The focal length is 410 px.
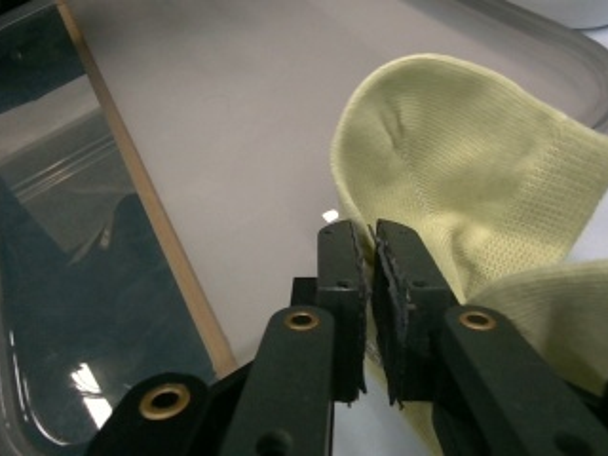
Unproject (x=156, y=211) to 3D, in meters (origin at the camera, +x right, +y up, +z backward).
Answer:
(-0.056, 0.006, -0.161)

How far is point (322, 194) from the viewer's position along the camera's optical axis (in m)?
0.146

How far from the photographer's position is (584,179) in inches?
3.16

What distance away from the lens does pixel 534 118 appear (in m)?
0.080

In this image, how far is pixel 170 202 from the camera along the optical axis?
162 millimetres

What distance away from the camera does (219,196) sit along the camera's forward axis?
0.157m

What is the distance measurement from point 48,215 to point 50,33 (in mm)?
163

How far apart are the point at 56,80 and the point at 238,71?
0.110 meters

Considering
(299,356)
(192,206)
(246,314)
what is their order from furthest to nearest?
(192,206) > (246,314) > (299,356)

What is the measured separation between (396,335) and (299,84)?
0.140m

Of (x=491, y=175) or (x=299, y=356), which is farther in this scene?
(x=491, y=175)

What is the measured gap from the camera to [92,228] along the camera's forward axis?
164 mm

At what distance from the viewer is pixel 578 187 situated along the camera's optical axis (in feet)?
0.266

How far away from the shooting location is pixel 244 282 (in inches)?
5.28

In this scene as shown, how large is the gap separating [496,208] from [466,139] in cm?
1.7

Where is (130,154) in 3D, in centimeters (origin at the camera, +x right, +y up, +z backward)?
(-7.5, 3.2, -18.4)

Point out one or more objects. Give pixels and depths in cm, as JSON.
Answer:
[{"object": "sock", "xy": [468, 162], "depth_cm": 9.1}]

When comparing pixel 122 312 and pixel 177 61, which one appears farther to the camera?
pixel 177 61
